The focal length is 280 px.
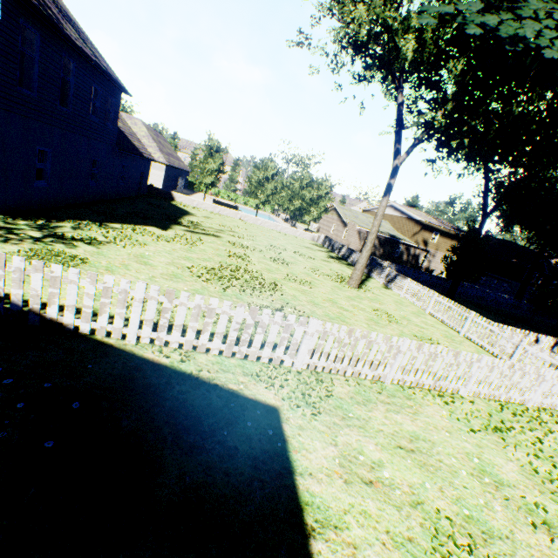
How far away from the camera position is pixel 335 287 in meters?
15.2

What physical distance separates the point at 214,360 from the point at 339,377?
2.93m

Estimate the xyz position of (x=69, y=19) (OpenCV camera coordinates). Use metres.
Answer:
(-10.43, -12.90, 13.88)

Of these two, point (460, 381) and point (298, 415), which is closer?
point (298, 415)

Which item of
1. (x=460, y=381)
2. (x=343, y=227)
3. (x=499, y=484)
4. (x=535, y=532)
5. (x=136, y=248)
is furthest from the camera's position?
(x=343, y=227)

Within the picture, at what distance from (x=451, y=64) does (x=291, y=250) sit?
554 inches

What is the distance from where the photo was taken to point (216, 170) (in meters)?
32.0

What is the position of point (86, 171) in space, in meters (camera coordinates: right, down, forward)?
(-10.70, -5.99, 15.53)

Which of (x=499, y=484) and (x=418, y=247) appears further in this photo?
(x=418, y=247)

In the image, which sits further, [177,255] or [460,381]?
[177,255]

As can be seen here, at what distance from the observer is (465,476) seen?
485cm

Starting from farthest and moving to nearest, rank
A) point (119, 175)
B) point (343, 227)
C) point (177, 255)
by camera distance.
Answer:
point (343, 227)
point (119, 175)
point (177, 255)

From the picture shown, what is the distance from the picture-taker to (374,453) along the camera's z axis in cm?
470

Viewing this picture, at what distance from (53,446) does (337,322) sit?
843 centimetres

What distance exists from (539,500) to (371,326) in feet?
21.1

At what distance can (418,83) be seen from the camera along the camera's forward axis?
17797 millimetres

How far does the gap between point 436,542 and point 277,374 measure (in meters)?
3.44

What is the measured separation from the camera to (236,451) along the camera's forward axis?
396 centimetres

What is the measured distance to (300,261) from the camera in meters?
19.4

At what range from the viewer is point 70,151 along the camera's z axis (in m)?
13.5

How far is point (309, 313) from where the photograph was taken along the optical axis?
1013 cm

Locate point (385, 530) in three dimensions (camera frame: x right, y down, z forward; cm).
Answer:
(136, 319, 354)

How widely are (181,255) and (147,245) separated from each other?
1.46 metres
